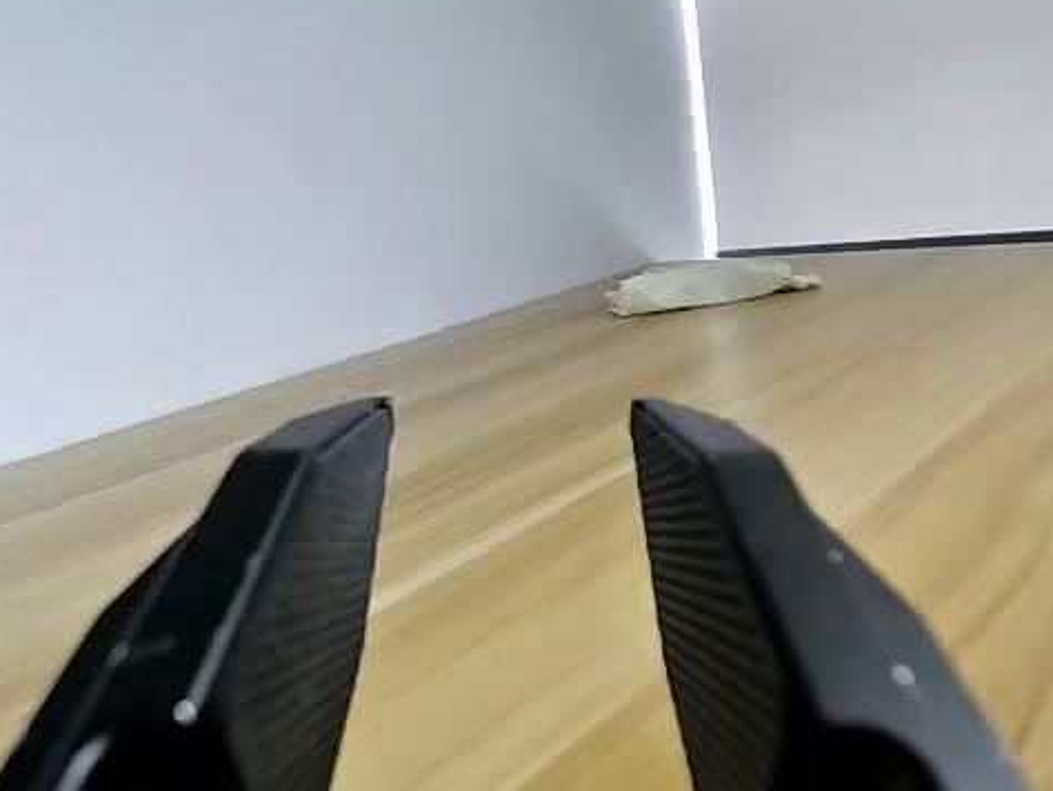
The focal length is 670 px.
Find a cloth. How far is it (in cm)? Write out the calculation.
Location: (698, 283)
Edge pixels: (606, 295), (794, 271)
Size in the image = sqrt((794 - 606)^2 + (295 - 271)^2) = 190 px
Actual size: about 20.4 cm
Distance from the camera = focal length * actual size / size in the image = 670 * 20.4 / 190 = 71.9 cm
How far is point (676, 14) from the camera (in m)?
0.96
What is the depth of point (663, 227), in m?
0.99
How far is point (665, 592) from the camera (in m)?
0.08
